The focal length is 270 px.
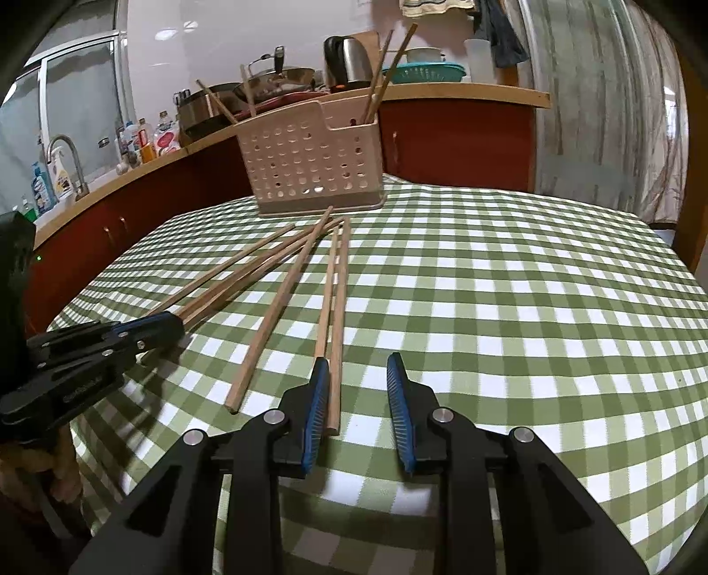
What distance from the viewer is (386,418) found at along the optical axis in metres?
0.113

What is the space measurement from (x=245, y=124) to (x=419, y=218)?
249 millimetres

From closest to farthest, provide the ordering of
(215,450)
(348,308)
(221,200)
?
(215,450) → (348,308) → (221,200)

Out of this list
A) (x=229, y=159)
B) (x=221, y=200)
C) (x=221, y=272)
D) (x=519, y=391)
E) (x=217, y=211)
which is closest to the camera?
(x=519, y=391)

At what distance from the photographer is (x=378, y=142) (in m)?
0.289

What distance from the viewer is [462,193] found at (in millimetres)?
335

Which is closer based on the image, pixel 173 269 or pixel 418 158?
pixel 173 269

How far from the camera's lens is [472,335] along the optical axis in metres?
0.144

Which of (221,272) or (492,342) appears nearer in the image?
(492,342)

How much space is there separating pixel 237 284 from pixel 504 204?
1.040 ft

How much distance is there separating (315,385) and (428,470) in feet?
0.170

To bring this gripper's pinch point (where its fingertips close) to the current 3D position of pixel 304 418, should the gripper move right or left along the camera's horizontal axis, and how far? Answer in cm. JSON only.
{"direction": "left", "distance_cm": 1.7}

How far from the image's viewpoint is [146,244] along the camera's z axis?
42.9 cm

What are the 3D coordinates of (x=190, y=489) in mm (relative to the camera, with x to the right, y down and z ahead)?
(-39, 45, 43)

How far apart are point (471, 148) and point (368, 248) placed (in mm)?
483

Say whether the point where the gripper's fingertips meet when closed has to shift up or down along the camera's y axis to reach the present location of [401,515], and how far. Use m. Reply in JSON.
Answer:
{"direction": "down", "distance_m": 0.046}

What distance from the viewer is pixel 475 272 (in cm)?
19.0

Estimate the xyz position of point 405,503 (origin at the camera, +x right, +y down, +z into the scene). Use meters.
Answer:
(0.019, 0.079, 0.082)

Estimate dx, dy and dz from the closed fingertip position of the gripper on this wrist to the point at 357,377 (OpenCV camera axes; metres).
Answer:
(-0.001, 0.004, 0.005)

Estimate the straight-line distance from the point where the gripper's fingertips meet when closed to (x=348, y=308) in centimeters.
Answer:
5.8

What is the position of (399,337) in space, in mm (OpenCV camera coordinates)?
(25, 22, 153)

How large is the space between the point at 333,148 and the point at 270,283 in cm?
17.6

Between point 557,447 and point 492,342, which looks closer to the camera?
point 557,447

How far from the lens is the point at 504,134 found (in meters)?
0.464

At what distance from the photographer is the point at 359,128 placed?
258mm

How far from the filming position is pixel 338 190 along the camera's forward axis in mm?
311
